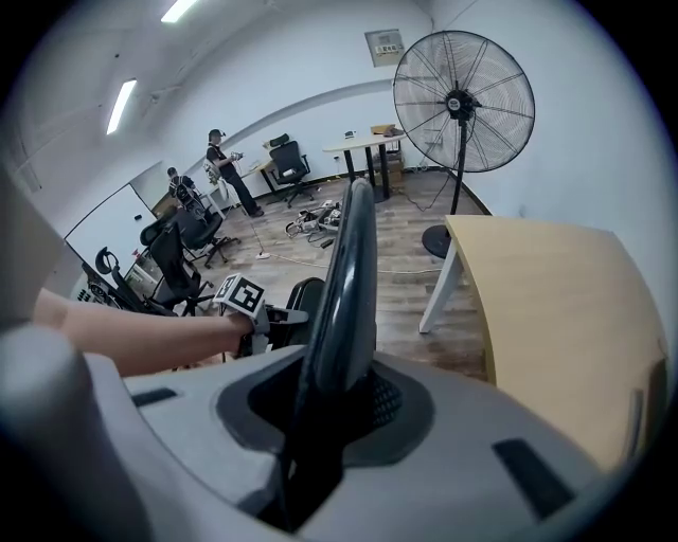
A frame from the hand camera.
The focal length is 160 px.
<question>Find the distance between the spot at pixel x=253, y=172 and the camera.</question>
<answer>2.41 meters</answer>
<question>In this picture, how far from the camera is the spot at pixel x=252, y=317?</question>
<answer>0.27 meters</answer>
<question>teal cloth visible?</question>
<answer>nope</answer>
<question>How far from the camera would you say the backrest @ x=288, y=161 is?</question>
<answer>2.48 meters</answer>
